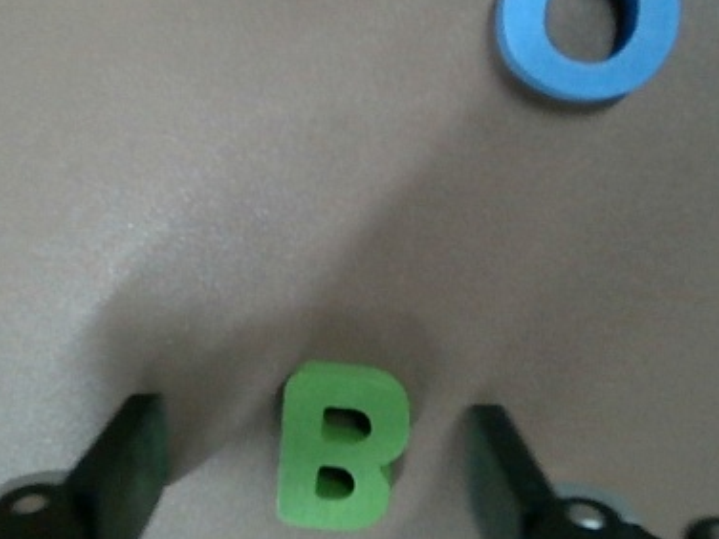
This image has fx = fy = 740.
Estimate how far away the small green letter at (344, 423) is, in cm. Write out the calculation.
Physical size ≈ 3.2 cm
Opposite edges: (339, 527), (348, 365)
Size in the image = √((348 − 339)² + (527 − 365)²) = 162 px
Distance from the camera = focal length × physical size ÷ size in the image = 740 × 3.2 ÷ 162 = 14.6 cm
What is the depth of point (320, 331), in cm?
15.0
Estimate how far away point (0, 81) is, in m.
0.15
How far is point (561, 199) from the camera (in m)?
0.15
